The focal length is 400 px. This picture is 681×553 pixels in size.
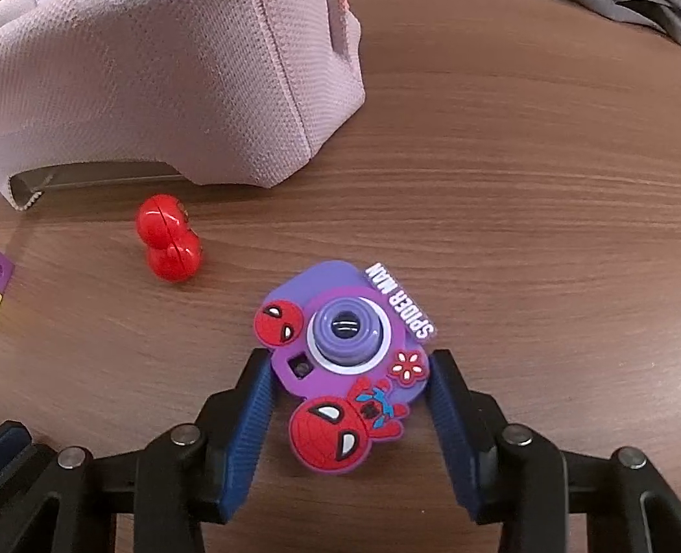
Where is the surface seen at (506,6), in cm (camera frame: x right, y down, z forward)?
(14.3, -23.2, 26.4)

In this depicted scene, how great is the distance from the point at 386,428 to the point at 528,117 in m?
0.175

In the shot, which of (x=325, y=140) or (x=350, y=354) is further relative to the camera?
(x=325, y=140)

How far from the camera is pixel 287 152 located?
0.498ft

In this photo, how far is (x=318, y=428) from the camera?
0.337 feet

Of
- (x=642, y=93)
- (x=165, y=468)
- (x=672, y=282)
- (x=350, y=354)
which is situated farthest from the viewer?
(x=642, y=93)

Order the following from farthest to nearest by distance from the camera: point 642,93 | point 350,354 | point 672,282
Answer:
point 642,93 → point 672,282 → point 350,354

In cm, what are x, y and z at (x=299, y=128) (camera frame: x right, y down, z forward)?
(-1.6, -5.8, 14.8)

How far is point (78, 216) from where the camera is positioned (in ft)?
0.591

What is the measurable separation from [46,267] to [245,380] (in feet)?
0.478

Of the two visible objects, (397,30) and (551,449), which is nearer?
(551,449)

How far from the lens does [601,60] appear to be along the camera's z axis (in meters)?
0.217

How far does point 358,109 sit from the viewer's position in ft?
0.623

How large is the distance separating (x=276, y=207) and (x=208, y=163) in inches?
1.38

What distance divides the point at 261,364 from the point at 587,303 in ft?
0.394

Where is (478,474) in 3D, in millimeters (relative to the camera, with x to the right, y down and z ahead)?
(28, 41, 70)

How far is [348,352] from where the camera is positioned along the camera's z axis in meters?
0.110

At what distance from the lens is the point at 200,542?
5.6cm

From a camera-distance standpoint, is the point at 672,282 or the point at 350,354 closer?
the point at 350,354

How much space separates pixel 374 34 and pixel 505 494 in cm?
27.7

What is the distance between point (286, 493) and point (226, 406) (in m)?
0.043

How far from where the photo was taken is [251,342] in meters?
0.138

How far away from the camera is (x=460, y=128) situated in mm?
184
